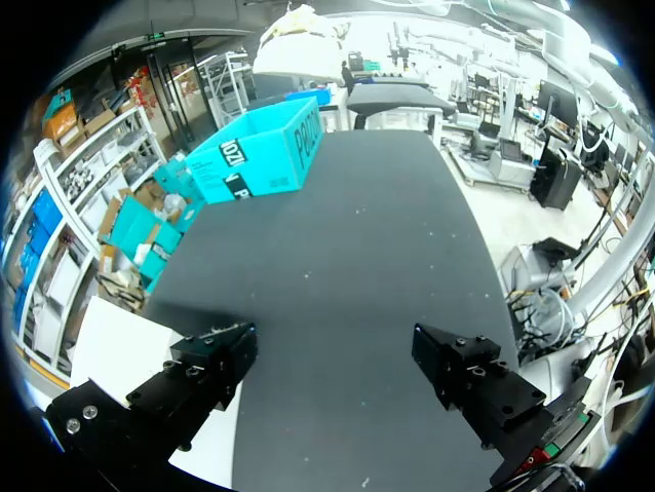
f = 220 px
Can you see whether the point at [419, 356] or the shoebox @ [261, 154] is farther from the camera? The shoebox @ [261, 154] is further away.
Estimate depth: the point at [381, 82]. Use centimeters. 215.7 cm.
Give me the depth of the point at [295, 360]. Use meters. I'd say 0.250 m.
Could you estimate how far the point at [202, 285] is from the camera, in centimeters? Its depth is about 35.9 cm.
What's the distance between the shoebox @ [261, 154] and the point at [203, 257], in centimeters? Best guess: 25.1 cm.
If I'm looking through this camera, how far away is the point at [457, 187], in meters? The point at [457, 187] sits about 0.431 m away.
